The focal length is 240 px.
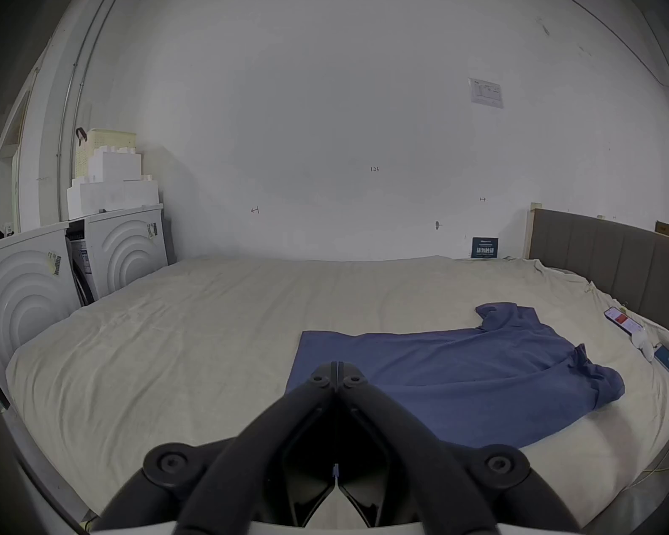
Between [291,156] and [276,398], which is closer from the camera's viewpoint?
[276,398]

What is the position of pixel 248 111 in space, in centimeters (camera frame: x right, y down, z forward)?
(-48.1, -85.8, 108.5)

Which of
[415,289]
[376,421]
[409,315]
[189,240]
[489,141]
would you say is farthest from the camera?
[189,240]

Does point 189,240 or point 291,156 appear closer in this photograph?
point 291,156

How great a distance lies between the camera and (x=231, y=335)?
52.7 cm

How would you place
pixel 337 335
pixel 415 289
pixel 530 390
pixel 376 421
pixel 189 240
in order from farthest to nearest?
pixel 189 240
pixel 415 289
pixel 337 335
pixel 530 390
pixel 376 421

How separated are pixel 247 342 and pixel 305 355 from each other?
0.14m

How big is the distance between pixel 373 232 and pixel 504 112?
3.540 ft

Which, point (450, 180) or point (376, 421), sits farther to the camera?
point (450, 180)

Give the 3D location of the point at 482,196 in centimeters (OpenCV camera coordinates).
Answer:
(80.8, -38.5, 110.8)

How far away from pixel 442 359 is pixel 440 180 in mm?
992

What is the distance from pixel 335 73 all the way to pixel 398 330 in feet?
4.15

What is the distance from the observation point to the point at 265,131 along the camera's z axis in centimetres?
111.6

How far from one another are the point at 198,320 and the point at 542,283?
1.22 metres

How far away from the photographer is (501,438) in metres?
0.24

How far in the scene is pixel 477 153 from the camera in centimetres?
104.4

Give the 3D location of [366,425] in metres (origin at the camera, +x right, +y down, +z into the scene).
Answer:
(0.010, 0.052, 0.068)

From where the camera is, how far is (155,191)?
1145 mm

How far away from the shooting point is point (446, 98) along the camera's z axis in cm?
97.5

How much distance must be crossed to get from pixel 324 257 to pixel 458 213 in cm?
77.0

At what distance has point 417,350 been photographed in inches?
18.29

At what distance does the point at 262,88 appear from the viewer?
1038 mm

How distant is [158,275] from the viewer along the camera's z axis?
92.7cm
